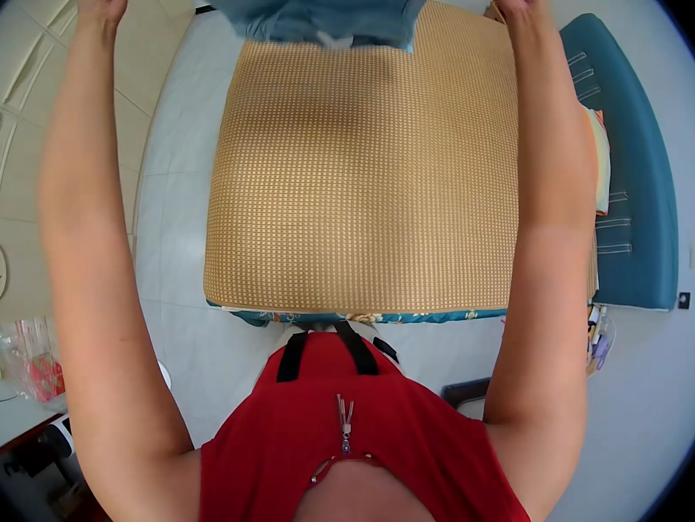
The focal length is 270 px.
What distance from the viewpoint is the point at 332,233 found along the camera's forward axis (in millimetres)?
923

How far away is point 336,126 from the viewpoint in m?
0.930

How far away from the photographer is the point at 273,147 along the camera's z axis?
0.915 metres

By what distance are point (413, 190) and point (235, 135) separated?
0.725 meters

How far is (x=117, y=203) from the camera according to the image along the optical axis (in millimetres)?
162

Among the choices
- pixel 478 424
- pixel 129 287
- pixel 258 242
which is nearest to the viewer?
pixel 129 287

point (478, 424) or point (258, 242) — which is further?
point (258, 242)

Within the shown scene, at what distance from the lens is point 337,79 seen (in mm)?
922

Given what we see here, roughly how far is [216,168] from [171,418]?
3.280ft

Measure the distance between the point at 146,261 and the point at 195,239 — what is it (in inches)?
14.74

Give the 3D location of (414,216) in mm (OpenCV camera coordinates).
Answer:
(246, -161, 942)

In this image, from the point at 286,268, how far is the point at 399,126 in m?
0.695

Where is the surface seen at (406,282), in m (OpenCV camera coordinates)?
(0.211, 0.078, 0.945)

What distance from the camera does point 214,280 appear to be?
0.924m

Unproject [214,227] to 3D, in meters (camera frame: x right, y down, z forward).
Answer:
(-0.513, -0.127, 0.934)

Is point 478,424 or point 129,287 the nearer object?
point 129,287

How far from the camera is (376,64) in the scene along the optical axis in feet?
2.979

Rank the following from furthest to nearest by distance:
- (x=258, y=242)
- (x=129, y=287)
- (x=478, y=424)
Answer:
(x=258, y=242) → (x=478, y=424) → (x=129, y=287)

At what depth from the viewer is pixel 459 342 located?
4.477ft

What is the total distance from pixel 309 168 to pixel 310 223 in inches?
7.91

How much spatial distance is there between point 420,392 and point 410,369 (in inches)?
54.82

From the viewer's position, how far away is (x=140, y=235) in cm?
126.5
